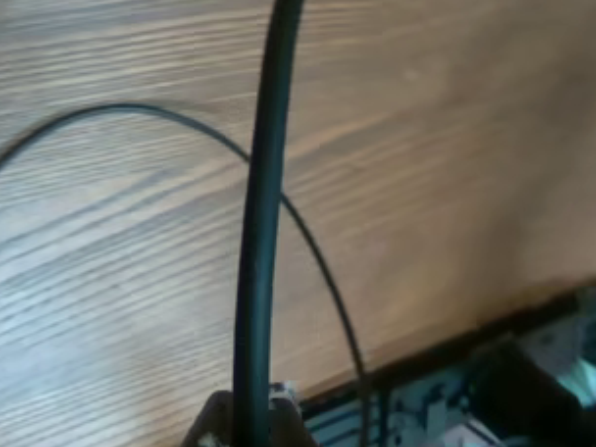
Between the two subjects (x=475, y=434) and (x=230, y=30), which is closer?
(x=230, y=30)

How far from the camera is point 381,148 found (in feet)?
1.340

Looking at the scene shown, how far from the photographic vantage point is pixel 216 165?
35.8cm

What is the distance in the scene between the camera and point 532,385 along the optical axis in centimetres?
45.9

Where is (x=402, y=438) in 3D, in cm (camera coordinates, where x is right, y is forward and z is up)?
(7.9, 50.0, -16.4)

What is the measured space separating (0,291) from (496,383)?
344 mm

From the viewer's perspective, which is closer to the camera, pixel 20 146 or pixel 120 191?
pixel 20 146

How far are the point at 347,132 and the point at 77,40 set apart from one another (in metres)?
0.169

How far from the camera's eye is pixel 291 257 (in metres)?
0.411

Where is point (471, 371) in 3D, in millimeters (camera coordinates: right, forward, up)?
(131, 499, -113)

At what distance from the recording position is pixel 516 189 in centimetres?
48.6

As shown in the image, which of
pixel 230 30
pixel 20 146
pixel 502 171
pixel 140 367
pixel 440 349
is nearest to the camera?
pixel 20 146

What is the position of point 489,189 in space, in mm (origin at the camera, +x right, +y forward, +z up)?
(138, 472, 25)

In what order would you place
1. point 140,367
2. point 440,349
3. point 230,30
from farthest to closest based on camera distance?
point 440,349 > point 140,367 > point 230,30

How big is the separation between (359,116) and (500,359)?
0.753 ft

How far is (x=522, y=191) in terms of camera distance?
49.0 cm

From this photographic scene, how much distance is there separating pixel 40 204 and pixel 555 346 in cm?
43.9

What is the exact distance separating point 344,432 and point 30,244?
272 mm

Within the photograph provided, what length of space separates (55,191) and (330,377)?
0.819 ft

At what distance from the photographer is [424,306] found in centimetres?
49.1

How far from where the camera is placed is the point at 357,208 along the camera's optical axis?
42.1cm

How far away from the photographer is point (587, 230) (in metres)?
0.548
